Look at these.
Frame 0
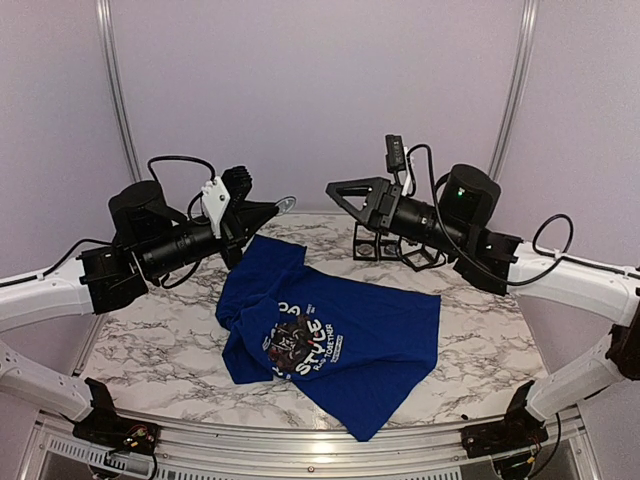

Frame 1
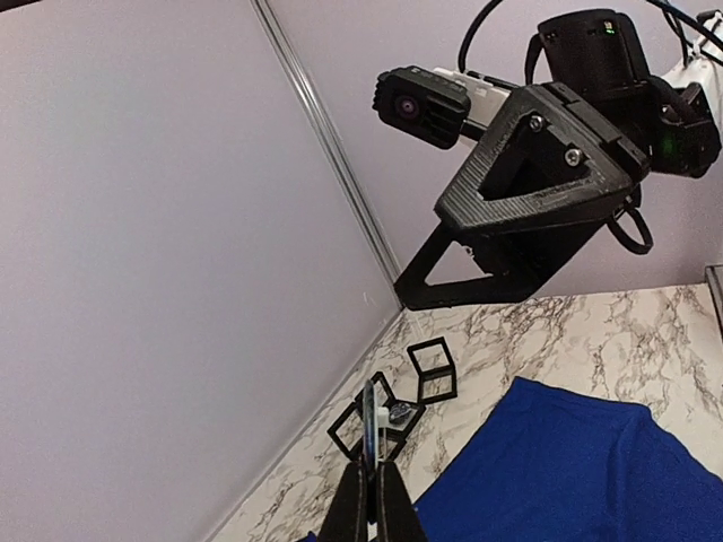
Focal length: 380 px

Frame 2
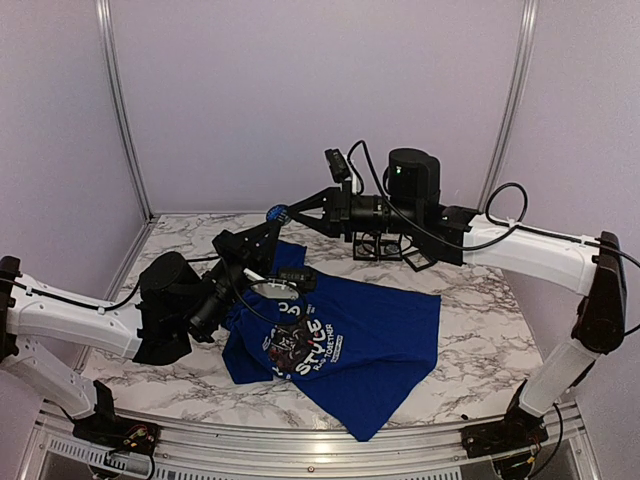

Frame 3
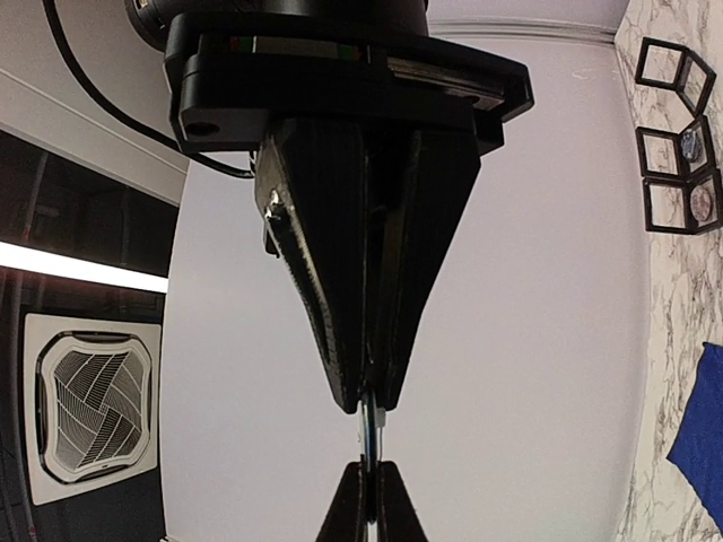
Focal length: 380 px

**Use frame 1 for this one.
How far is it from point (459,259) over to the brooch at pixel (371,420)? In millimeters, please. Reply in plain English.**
The estimated distance from the brooch at pixel (371,420) to point (459,259) is 792 mm.

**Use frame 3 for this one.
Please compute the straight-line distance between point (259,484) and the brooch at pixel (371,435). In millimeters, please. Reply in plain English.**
Going straight from point (259,484) to the brooch at pixel (371,435) covers 704 mm.

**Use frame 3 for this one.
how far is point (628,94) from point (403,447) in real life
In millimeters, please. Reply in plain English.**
The real-world distance between point (403,447) and point (628,94) is approximately 766 mm.

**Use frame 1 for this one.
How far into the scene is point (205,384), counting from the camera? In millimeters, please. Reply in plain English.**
The range from the camera to point (205,384) is 586 mm.

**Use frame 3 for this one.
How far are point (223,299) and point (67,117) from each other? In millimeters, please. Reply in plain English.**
Point (223,299) and point (67,117) are 1476 mm apart.

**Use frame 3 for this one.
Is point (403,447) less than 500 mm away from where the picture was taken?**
no

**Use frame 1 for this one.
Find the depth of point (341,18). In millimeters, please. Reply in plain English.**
The camera sees point (341,18) at a depth of 671 mm.

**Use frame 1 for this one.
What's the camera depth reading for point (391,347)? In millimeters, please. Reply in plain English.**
The distance from the camera to point (391,347) is 825 mm.

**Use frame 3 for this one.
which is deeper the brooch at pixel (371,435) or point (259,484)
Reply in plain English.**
Between the brooch at pixel (371,435) and point (259,484), the one lying at greater depth is point (259,484).

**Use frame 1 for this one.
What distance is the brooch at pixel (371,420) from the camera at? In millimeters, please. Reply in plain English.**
Along the camera's viewing axis, the brooch at pixel (371,420) is 92 mm out.

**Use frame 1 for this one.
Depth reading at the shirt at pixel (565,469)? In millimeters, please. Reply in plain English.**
The distance from the camera to the shirt at pixel (565,469) comes out to 387 mm.

